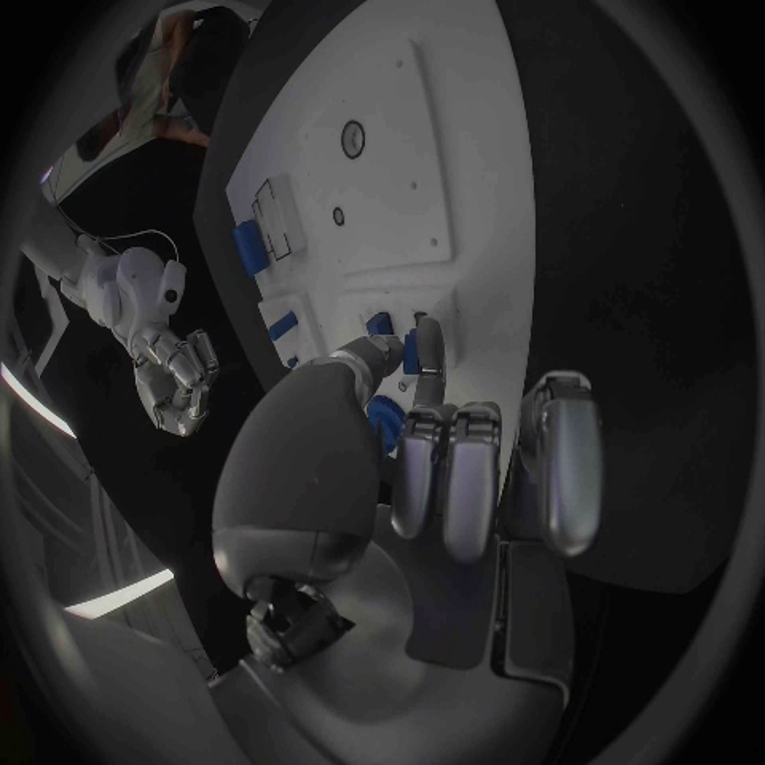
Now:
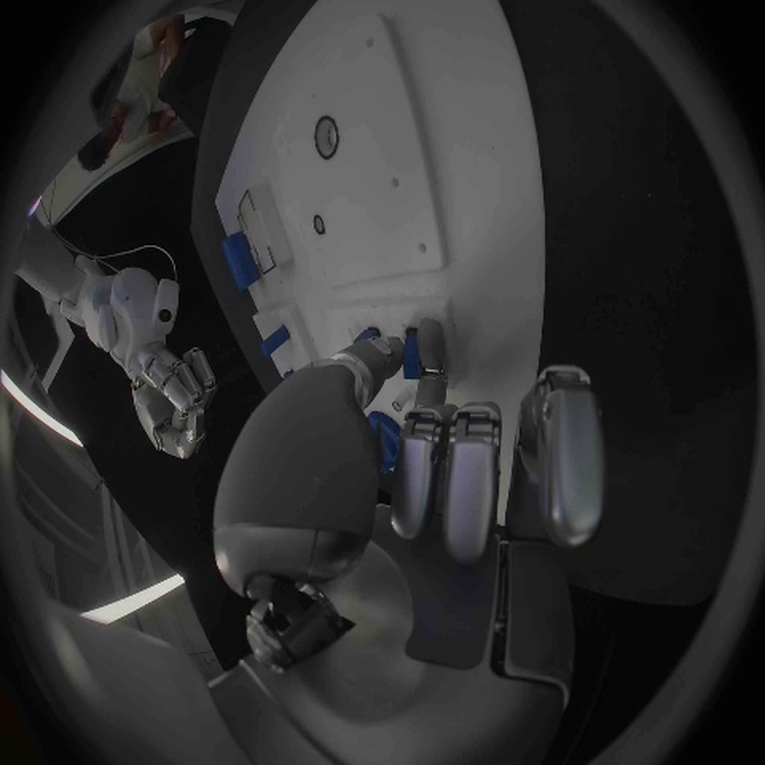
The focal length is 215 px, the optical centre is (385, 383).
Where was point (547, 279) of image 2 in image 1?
[538, 273]
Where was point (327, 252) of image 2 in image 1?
[342, 242]
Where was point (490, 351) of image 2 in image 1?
[488, 335]
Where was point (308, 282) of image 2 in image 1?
[320, 270]
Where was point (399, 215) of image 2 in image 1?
[414, 213]
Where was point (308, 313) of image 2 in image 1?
[317, 300]
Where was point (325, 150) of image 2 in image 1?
[351, 151]
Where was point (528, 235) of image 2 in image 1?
[523, 235]
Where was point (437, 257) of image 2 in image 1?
[446, 250]
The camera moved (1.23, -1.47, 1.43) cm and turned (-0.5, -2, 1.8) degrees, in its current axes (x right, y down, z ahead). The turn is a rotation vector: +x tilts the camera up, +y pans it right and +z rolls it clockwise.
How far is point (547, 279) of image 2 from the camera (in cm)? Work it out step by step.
Match in image 1: (538, 273)
Lens distortion: too large to triangulate
Depth by eye ≈ 8.5 cm
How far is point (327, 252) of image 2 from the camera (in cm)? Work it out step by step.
Match in image 1: (342, 242)
Lens distortion: too large to triangulate
Depth by eye ≈ 14.7 cm
